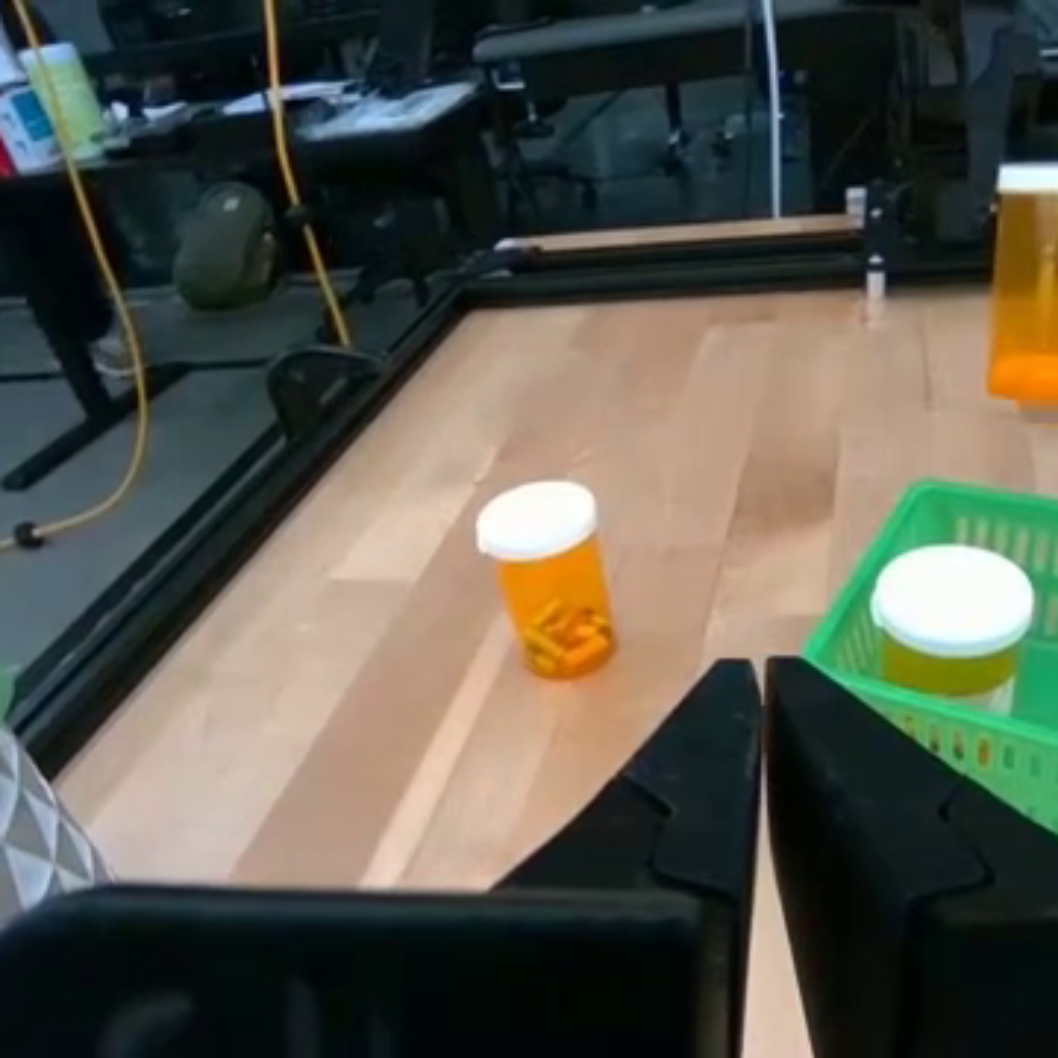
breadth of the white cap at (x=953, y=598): 4 centimeters
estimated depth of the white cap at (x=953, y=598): 28 centimeters
